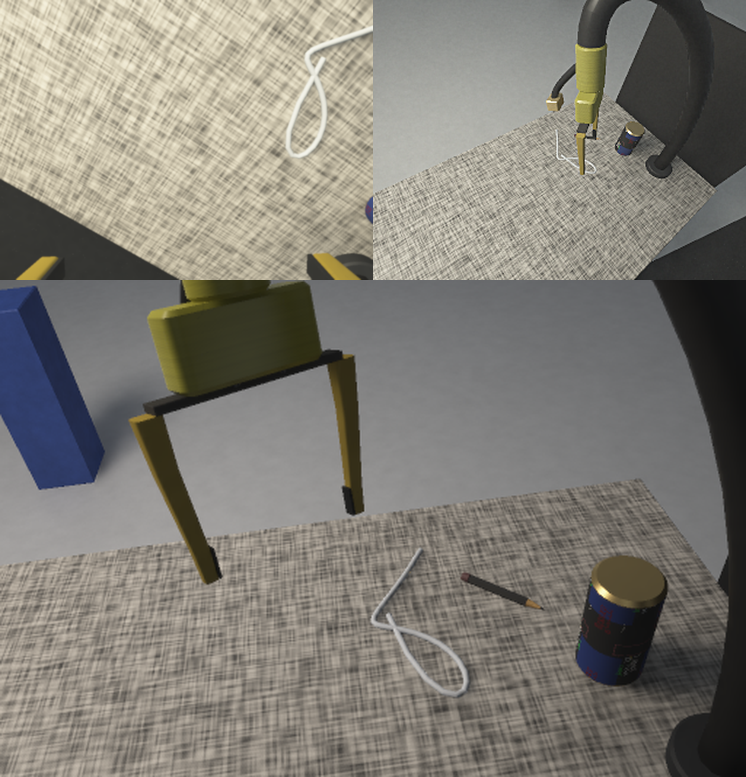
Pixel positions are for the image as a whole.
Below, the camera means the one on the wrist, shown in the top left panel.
Q1. Where along the depth axis is pixel <120, 111>, counting from the camera?
A1. Approximately 14.3 in

Q2. Where along the depth axis is pixel <151, 218>, counting from the camera?
A2. Approximately 16.5 in

Q3. Where along the depth axis is pixel <67, 251>, counting from the camera?
A3. Approximately 20.1 in

Q4. Where along the depth axis is pixel <6, 74>, counting from the camera?
A4. Approximately 14.1 in

Q5. Where along the depth axis is pixel <202, 11>, counting from the camera?
A5. Approximately 12.2 in

Q6. Where along the depth axis is pixel <356, 81>, counting from the camera?
A6. Approximately 12.6 in

Q7. Give me the range from the camera to pixel <275, 61>.
A7. Approximately 12.6 in

